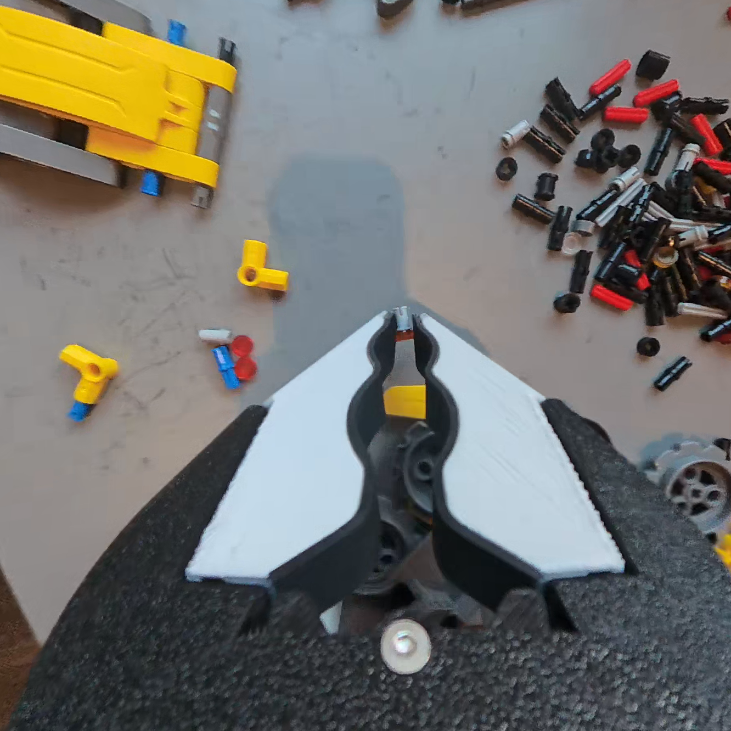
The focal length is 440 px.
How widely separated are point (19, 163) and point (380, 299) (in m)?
0.13

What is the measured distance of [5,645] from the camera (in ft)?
3.04

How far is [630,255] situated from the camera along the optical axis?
0.518 ft

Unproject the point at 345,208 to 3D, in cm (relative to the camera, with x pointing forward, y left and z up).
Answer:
(16.3, 0.6, 5.7)

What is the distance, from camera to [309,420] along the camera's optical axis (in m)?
0.09

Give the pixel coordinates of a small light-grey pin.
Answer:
(401, 316)

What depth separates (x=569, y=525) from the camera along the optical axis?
68 millimetres

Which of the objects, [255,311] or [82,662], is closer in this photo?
[82,662]

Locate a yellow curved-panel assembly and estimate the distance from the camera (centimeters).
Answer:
(82, 88), 14.2 centimeters

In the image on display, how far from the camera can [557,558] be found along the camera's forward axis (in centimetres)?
6.3

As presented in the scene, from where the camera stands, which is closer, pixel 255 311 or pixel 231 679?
pixel 231 679

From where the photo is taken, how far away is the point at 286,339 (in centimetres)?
16.9

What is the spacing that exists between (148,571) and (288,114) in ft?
0.49

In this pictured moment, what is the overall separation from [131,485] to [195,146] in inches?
4.89

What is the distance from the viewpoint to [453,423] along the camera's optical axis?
9.2 centimetres

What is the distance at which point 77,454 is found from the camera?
175 millimetres

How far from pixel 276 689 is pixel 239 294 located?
0.14 meters

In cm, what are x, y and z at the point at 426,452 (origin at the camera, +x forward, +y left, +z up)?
(16.3, -2.4, -3.2)
